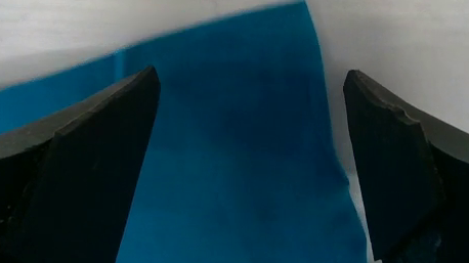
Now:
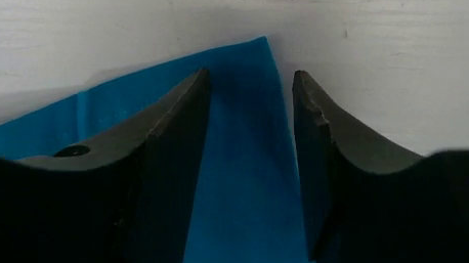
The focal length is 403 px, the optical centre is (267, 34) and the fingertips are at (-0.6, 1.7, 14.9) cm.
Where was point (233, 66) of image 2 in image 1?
[269, 31]
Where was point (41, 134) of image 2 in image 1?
[78, 89]
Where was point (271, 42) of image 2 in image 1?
[310, 3]
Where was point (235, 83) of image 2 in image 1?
[271, 46]
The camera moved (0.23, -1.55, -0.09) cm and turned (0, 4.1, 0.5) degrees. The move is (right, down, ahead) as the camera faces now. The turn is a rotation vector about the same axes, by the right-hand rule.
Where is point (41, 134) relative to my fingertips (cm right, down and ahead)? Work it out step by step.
In image 1: (78, 89)
Lens distortion: small
Without the rotation = (78, 89) rotated by (0, -4.1, -0.5) degrees = (42, 93)
Shift in y = 93 - 134 = -41 px
Pixels from centre = 93 - 34 = 59 px
Depth = (focal length × move down - pixels from centre × move ahead) / shift = (403 × (-1.55) - 59 × (-0.09)) / (-41) = (-624.65 - (-5.31)) / (-41) = -619.34 / (-41) = 15.1 cm
Right of the camera = (x - centre x) × depth / focal length = (41 - 267) × 15.1 / 403 = -8.5 cm
Down from the camera = (y - centre y) × depth / focal length = (134 - 34) × 15.1 / 403 = 3.7 cm
Offset = (right, down, depth) - fingertips = (-8.5, 3.7, 15.1) - (-0.6, 1.7, 14.9) = (-7.9, 2.0, 0.2) cm
Between the fingers? no
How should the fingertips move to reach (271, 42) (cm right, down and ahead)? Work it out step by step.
In image 1: (310, 3)
Lens distortion: small
Without the rotation = (310, 3) rotated by (0, -4.1, -0.5) degrees = (281, 3)
Shift in y = 3 - 42 = -39 px
Pixels from centre = 3 - 34 = -31 px
Depth = (focal length × move down - pixels from centre × move ahead) / shift = (403 × (-1.55) - (-31) × (-0.09)) / (-39) = (-624.65 - 2.79) / (-39) = -627.44 / (-39) = 16.1 cm
Right of the camera = (x - centre x) × depth / focal length = (271 - 267) × 16.1 / 403 = 0.2 cm
Down from the camera = (y - centre y) × depth / focal length = (42 - 34) × 16.1 / 403 = 0.3 cm
Offset = (right, down, depth) - fingertips = (0.2, 0.3, 16.1) - (-0.6, 1.7, 14.9) = (0.8, -1.4, 1.2) cm
Between the fingers? no
